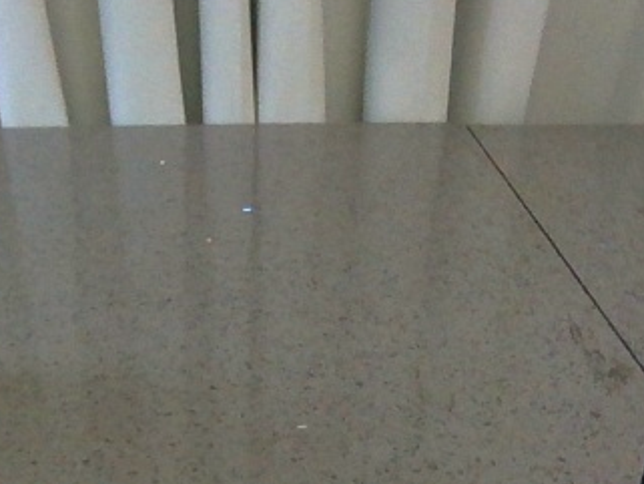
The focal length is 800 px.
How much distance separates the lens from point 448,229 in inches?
21.38

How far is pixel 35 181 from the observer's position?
1.946 feet

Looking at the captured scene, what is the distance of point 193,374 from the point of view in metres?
0.384

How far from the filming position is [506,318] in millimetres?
445

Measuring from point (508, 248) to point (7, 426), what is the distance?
0.326 m

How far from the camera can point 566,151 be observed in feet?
2.241

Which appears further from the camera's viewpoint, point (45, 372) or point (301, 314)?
point (301, 314)

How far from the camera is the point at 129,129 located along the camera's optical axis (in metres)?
0.703

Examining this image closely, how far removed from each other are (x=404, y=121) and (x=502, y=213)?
205 mm

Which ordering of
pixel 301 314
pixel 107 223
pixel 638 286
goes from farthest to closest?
pixel 107 223
pixel 638 286
pixel 301 314

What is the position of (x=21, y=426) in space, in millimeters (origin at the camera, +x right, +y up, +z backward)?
(-135, -83, -341)

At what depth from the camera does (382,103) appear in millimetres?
745

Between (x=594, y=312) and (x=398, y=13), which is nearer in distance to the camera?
(x=594, y=312)

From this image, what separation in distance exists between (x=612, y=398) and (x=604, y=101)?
0.470 metres

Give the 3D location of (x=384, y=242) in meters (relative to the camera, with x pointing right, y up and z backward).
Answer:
(0.039, -0.001, -0.524)

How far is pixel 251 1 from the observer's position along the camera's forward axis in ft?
2.311

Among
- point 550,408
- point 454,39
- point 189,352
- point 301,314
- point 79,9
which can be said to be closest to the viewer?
point 550,408

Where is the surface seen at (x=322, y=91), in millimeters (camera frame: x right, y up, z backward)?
(-2, 135, -736)

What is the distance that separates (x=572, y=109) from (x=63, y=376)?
0.573 metres

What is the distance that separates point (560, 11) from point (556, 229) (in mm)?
274

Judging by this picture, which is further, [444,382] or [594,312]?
[594,312]

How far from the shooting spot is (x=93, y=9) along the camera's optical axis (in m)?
0.700

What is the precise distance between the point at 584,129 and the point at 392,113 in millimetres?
166
